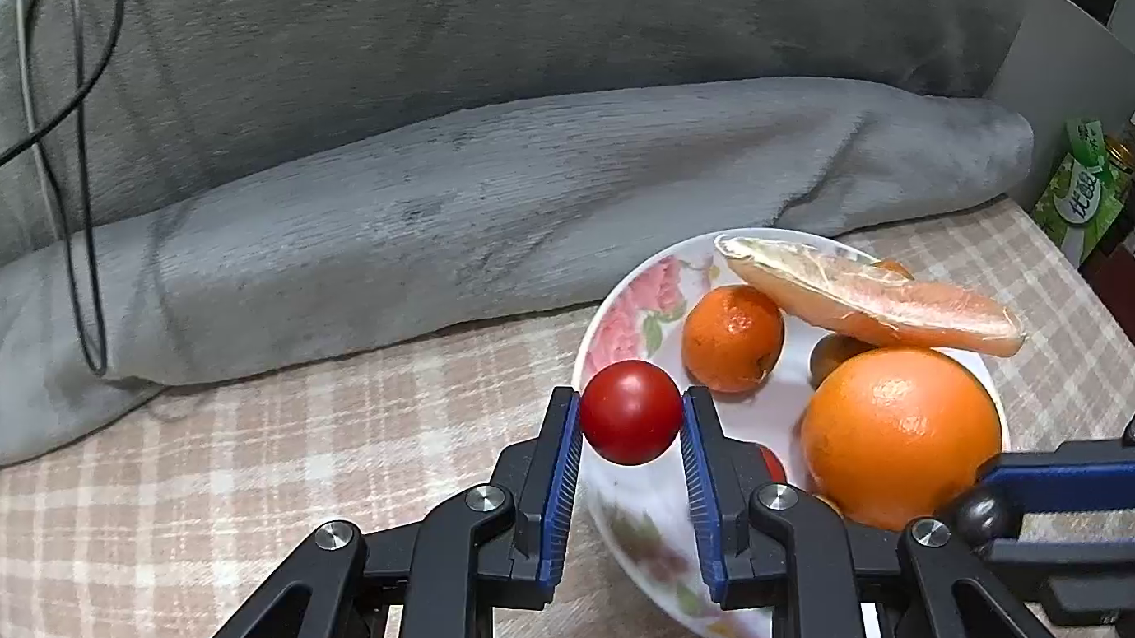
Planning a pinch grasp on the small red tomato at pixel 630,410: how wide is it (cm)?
2.4cm

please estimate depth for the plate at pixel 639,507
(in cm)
14.4cm

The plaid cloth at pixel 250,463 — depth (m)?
0.150m

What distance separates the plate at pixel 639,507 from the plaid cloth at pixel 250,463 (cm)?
15.6cm

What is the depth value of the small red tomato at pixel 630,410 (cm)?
11.2cm

